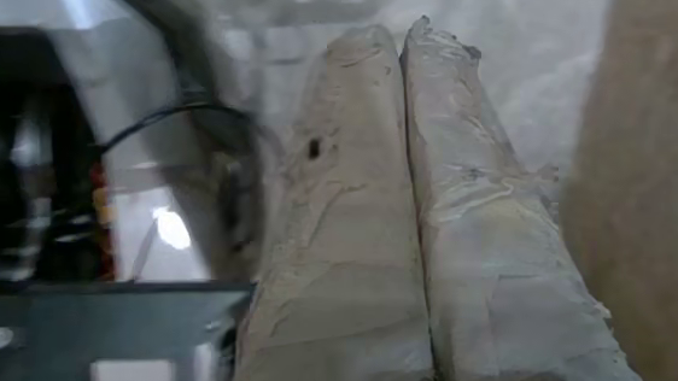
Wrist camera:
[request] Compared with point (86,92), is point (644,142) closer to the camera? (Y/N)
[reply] N
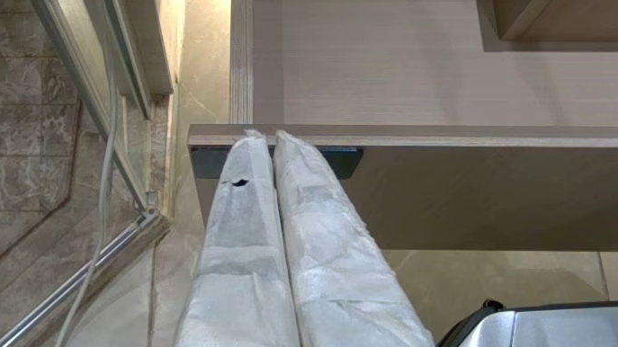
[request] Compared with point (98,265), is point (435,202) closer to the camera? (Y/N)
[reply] Y
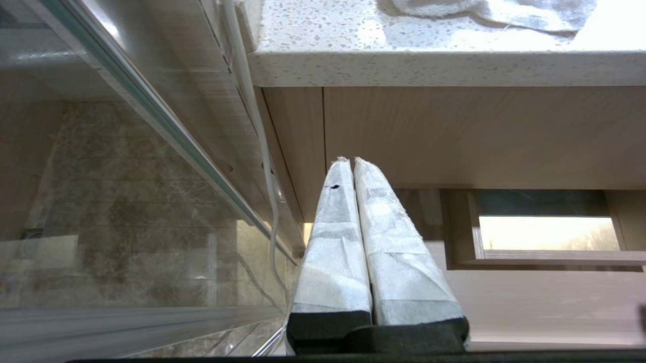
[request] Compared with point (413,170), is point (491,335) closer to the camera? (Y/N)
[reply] N
